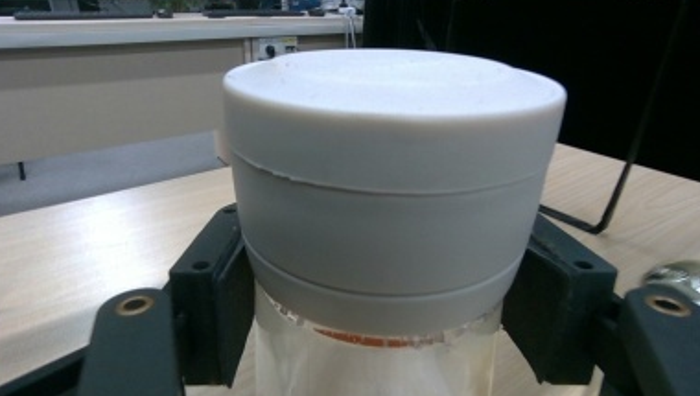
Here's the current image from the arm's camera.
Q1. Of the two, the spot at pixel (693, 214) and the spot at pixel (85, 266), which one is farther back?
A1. the spot at pixel (693, 214)

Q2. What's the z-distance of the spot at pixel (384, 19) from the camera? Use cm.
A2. 145.2 centimeters

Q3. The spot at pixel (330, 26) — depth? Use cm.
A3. 169.9 centimeters

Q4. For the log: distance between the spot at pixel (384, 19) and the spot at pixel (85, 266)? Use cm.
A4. 138.4 centimeters

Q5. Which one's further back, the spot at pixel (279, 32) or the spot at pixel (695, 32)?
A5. the spot at pixel (279, 32)

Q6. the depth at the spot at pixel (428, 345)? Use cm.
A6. 6.1 centimeters

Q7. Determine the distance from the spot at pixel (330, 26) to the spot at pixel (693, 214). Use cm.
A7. 155.2 centimeters

